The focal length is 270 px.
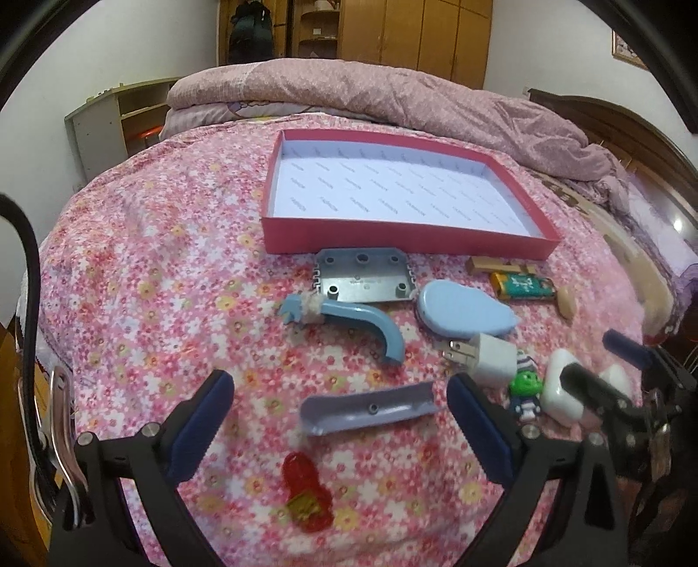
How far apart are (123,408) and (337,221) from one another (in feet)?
0.593

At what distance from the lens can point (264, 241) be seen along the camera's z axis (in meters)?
0.195

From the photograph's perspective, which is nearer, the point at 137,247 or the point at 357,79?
the point at 137,247

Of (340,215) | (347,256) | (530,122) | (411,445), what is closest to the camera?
(411,445)

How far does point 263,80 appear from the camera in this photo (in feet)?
1.833

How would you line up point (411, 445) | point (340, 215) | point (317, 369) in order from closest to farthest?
point (411, 445) → point (317, 369) → point (340, 215)

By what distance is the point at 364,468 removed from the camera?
0.377ft

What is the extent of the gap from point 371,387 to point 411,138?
0.292 m

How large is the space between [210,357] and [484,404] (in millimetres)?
138

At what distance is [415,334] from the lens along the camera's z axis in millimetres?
161

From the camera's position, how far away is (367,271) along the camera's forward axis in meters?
0.180

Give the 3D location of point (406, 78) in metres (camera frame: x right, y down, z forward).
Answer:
(0.218, -0.711, 0.626)

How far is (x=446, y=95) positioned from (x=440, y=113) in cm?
11.0

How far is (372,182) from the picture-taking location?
253 millimetres

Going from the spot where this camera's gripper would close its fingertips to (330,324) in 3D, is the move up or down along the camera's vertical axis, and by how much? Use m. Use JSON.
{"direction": "up", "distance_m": 0.019}

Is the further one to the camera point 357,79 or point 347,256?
point 357,79

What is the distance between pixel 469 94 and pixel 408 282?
2.770 ft

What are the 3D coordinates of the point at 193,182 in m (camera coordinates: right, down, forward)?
(-0.156, -0.124, 0.236)

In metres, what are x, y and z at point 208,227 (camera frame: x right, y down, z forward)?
(-0.109, -0.059, 0.199)

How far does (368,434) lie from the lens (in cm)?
12.4

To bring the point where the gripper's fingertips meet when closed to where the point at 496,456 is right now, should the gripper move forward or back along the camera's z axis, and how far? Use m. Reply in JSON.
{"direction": "back", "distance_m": 0.067}

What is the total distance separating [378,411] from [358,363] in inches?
1.24

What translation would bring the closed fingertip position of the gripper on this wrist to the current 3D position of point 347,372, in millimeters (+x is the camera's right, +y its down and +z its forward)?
(5, 6, 14)

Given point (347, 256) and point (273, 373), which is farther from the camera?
point (347, 256)

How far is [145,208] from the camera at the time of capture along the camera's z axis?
181 millimetres

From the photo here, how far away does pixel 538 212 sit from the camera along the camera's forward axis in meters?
0.228

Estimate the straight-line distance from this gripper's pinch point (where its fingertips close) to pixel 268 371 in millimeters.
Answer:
41
